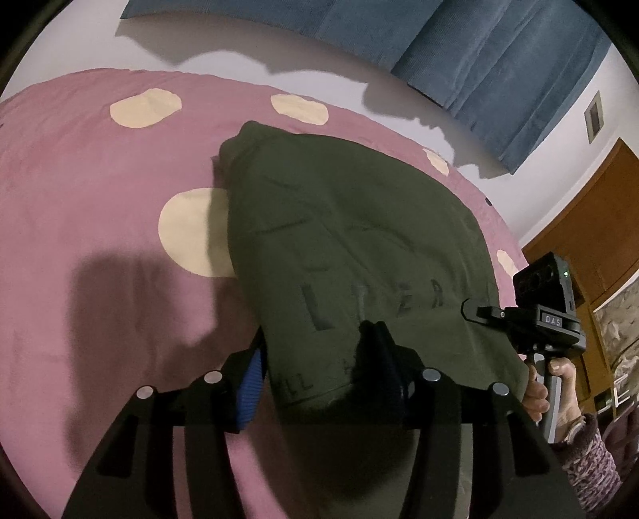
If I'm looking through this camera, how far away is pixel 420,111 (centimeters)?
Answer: Roughly 63.6 centimeters
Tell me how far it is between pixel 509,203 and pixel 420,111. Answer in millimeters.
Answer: Roughly 1004 millimeters
